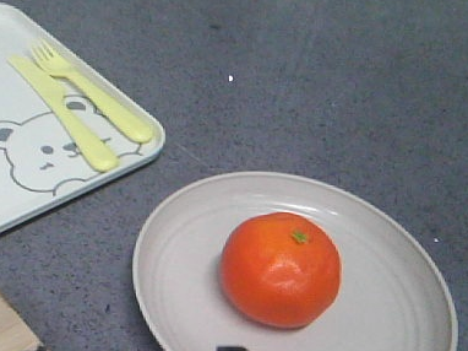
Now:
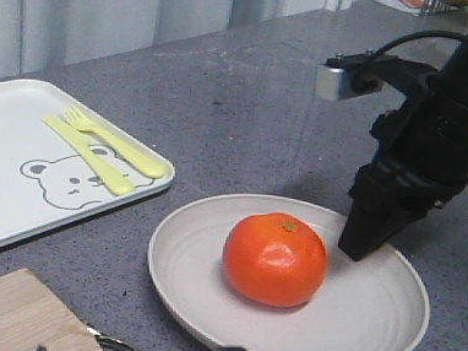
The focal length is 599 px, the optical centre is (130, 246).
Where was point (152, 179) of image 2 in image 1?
[138, 145]
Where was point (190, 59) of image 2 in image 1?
out of view
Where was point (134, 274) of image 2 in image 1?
[118, 280]
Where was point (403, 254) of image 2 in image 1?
[424, 237]
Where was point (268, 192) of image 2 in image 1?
[274, 159]
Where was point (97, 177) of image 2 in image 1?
[73, 144]
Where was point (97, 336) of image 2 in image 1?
out of view
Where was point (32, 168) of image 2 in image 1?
out of view
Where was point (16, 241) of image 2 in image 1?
out of view
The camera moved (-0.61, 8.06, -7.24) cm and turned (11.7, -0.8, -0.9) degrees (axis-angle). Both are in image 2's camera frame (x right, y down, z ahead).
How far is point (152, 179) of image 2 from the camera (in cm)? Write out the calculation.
Match in image 1: (138, 145)
Lens distortion: small
With the camera's turn undone = (138, 145) rotated by (-11.7, 0.8, 0.9) degrees = (147, 268)
Parallax in y = 268 - 179 = 89 px
Pixels from centre = 268 - 246 = 22 px
Depth = (focal length * move down - pixels from centre * move ahead) / parallax = (599 * 8.06 - 22 * (-7.24)) / 89 = (4827.94 - (-159.28)) / 89 = 4987.22 / 89 = 56.0 cm
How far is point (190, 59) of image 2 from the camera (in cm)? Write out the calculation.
Match in image 1: out of view, so can't triangulate
Depth by eye ≈ 85.3 cm
